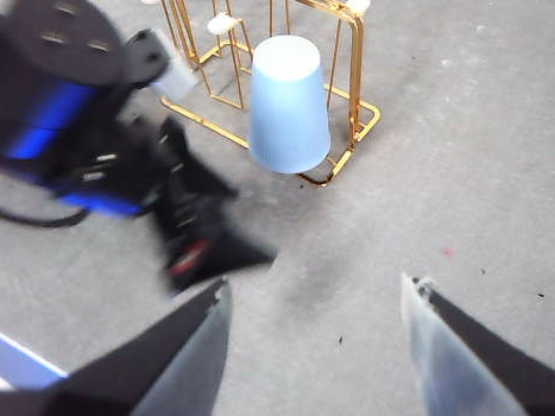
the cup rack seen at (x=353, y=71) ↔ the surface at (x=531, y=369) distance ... 0.41 m.
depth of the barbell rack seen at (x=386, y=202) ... Can't see any barbell rack.
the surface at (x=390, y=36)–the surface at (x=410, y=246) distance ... 0.30 m.
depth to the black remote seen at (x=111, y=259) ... Not in the image.
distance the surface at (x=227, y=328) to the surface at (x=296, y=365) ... 0.34 m.
